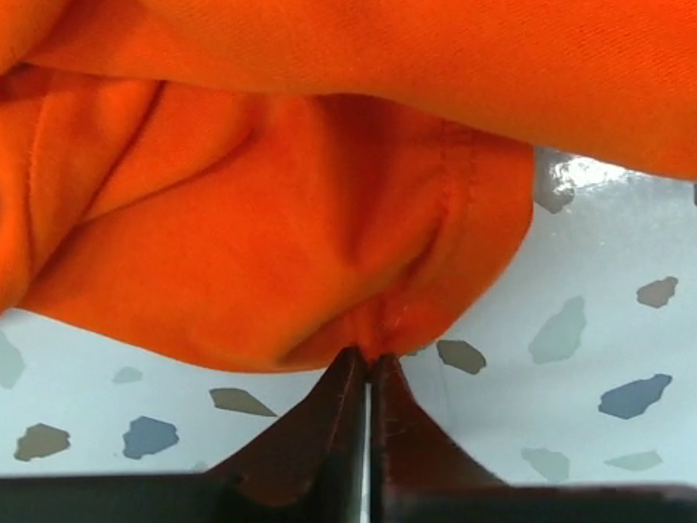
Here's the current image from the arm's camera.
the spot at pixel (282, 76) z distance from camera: 8.2 cm
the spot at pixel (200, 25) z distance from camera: 7.8 cm
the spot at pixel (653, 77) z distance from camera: 8.1 cm
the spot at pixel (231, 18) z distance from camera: 7.7 cm
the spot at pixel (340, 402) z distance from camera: 10.4 cm
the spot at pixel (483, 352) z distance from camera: 14.6 cm
